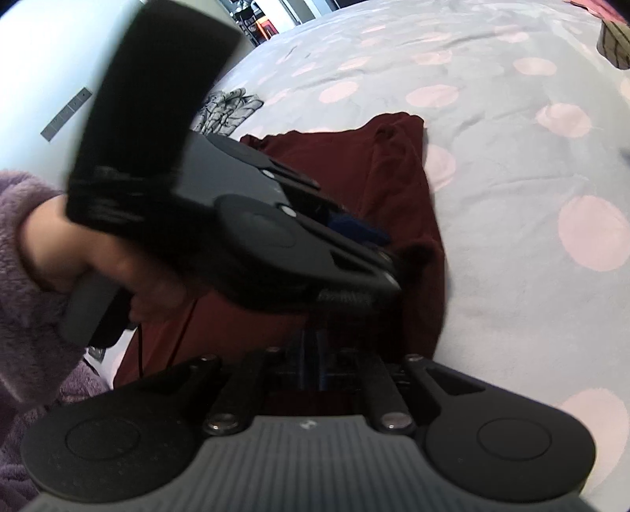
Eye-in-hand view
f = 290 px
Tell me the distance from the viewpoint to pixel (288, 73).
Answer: approx. 66 cm
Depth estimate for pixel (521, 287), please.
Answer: approx. 16 cm
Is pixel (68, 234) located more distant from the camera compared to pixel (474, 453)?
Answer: yes
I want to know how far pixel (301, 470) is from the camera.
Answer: approx. 4 cm
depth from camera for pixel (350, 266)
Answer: approx. 13 cm
